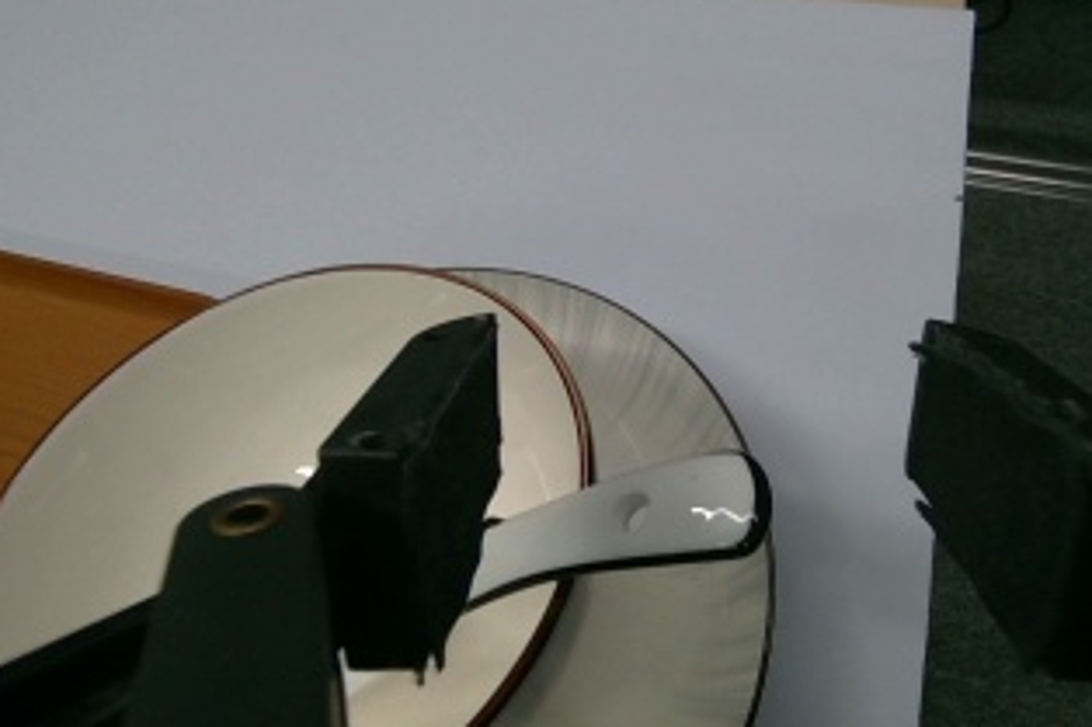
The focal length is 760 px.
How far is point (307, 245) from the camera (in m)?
0.285
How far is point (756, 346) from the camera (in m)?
0.239
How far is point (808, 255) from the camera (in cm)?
25.9
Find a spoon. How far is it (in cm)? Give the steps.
Location: (634, 533)
Edge pixels: (607, 482), (622, 564)
Size in the image = √((622 - 607)² + (564 - 482)²) = 83 px
True size ≈ 1.3 cm
Distance = focal length · true size / size in the image = 760 · 1.3 / 83 = 11.9 cm
